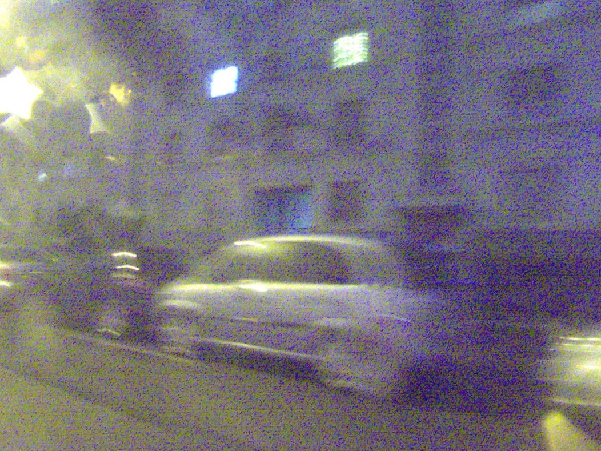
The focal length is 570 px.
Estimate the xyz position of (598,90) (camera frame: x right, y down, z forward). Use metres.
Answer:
(8.43, -3.73, 16.57)

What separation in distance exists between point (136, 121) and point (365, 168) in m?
15.7

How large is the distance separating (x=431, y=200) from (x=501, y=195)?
7.99 feet

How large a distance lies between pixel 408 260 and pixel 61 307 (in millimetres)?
6488

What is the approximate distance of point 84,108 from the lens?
3396 centimetres

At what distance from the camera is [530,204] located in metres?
17.8

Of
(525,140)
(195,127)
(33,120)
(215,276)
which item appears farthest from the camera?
(33,120)

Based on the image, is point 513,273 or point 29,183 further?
point 29,183

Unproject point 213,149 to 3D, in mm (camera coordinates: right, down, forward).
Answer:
(-4109, -3493, 26832)

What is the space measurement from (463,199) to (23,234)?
3120 cm

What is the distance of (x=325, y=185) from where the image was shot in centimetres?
2239

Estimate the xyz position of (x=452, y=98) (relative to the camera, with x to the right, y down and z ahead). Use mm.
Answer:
(5136, -4190, 19564)

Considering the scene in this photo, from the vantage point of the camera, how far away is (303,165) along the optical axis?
23105 millimetres

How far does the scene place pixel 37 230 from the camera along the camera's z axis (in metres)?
37.5

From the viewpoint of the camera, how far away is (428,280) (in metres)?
5.38

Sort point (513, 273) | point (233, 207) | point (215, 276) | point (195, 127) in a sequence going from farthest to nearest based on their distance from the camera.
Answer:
point (195, 127), point (233, 207), point (513, 273), point (215, 276)

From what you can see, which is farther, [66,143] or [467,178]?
[66,143]

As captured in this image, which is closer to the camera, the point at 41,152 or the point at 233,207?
the point at 233,207

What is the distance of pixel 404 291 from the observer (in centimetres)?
538

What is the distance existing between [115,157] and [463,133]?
66.3ft

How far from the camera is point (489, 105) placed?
1847 centimetres

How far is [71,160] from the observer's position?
35.2 meters

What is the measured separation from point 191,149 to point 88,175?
9374mm
